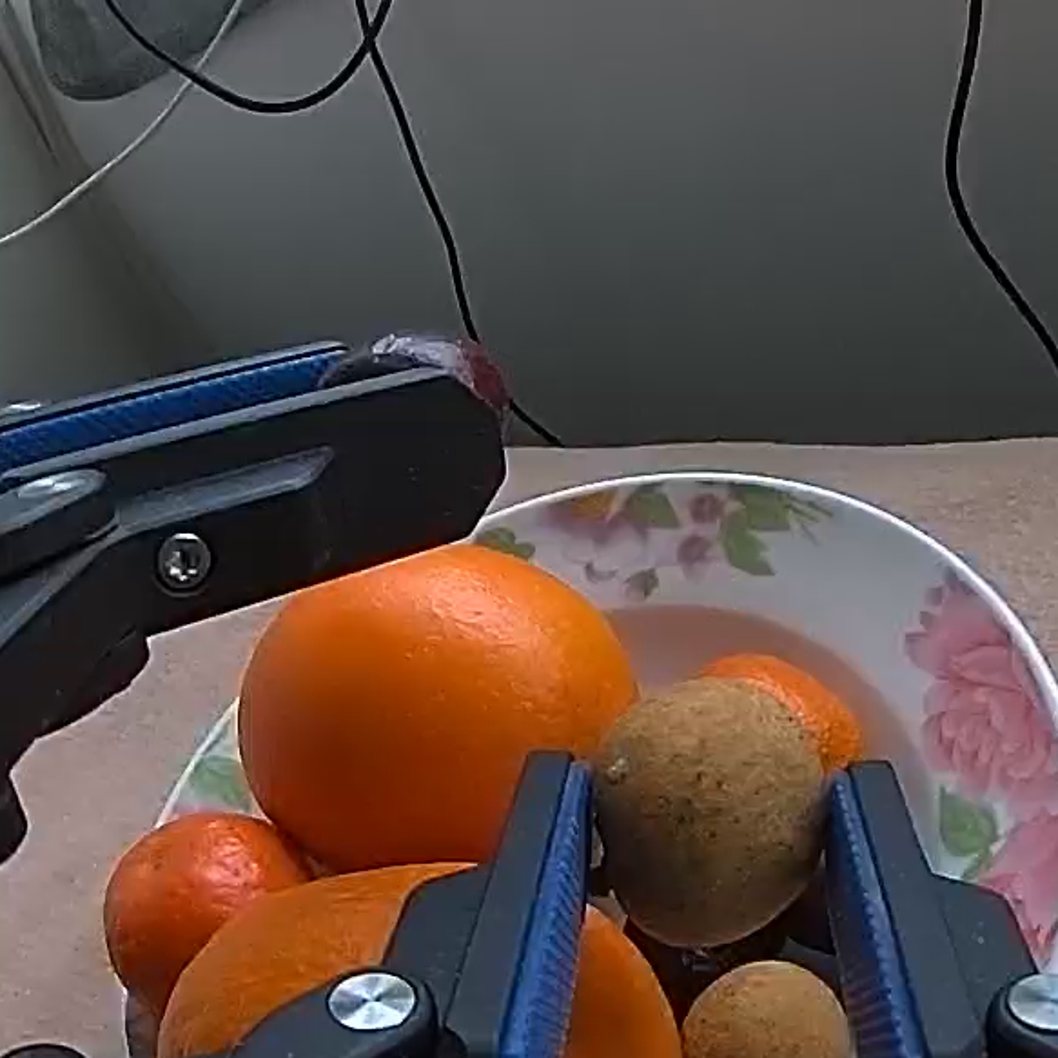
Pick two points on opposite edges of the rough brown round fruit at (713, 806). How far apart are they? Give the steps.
True size ≈ 2.9 cm
Edge pixels: (702, 677), (725, 945)
Size in the image = √((725 − 702)² + (945 − 677)²) = 269 px
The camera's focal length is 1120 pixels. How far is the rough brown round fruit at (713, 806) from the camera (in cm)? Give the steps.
Distance = focal length × true size / size in the image = 1120 × 2.9 / 269 = 12.1 cm
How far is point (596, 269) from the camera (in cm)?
44.0
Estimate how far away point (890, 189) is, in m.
0.370
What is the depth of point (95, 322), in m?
0.576
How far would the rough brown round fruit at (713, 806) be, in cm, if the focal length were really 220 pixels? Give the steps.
Distance = focal length × true size / size in the image = 220 × 2.9 / 269 = 2.4 cm
